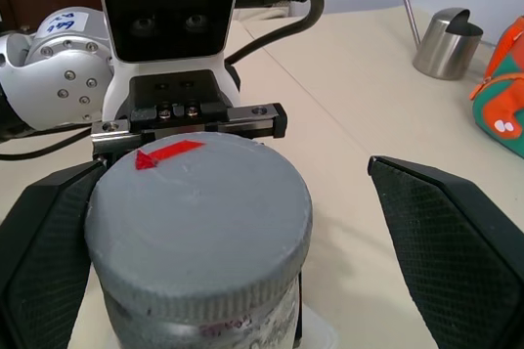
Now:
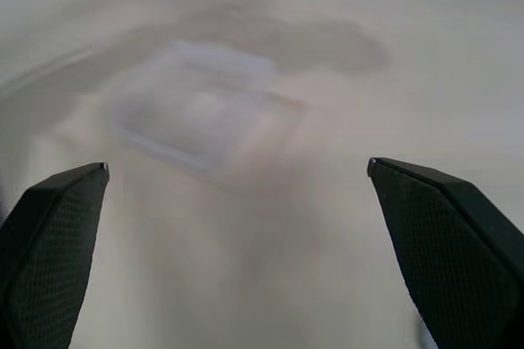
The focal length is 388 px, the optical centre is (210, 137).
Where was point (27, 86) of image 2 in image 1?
hidden
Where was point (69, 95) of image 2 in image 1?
hidden
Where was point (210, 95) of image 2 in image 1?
hidden
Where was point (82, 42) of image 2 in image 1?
hidden
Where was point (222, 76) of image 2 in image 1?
hidden
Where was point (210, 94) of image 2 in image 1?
hidden
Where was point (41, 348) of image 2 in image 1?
on the gripper
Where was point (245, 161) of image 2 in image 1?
out of view
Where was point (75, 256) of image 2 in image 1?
on the gripper
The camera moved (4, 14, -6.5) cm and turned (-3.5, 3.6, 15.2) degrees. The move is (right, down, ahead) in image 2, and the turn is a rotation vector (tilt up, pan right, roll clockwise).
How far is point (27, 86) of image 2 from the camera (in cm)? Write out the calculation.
Match in image 1: hidden, so can't triangulate
Estimated depth ≈ 40.2 cm
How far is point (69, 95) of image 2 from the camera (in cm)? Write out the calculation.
Match in image 1: hidden, so can't triangulate
Estimated depth ≈ 38.2 cm
